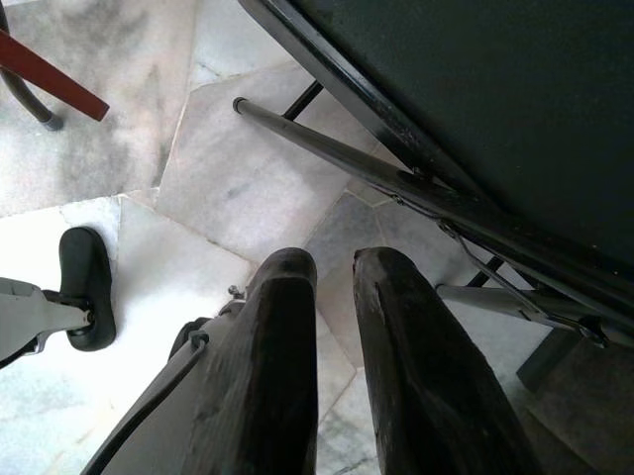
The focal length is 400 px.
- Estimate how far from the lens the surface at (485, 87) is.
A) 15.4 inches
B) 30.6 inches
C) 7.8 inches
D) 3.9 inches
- C
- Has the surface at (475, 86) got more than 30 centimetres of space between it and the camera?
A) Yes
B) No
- B
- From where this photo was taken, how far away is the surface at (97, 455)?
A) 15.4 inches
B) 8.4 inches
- B
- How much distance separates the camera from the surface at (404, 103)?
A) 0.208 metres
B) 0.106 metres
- A
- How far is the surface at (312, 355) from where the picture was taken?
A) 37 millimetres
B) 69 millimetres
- B
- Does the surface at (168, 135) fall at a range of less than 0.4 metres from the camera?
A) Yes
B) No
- B
